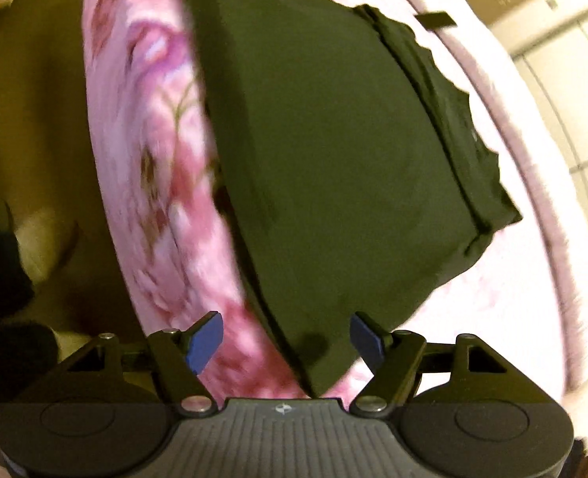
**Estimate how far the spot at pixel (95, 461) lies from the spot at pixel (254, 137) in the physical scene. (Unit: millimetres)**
218

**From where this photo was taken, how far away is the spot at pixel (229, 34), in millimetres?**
236

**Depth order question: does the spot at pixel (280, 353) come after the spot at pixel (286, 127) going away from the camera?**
no

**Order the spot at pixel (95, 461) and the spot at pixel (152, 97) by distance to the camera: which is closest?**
spot at pixel (95, 461)

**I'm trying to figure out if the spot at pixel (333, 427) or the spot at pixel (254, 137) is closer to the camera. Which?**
spot at pixel (333, 427)

